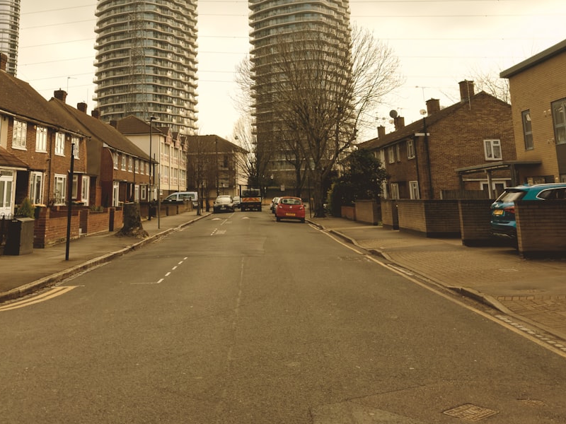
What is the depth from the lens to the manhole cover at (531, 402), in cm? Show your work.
Edges: (517, 401), (545, 403)
Real size across the view: about 23.9 cm
Size in the image = sqrt((545 - 517)^2 + (403 - 401)^2) = 28 px
Focal length: about 530 px
Depth = focal length * real size / size in the image = 530 * 23.9 / 28 = 452.4 cm
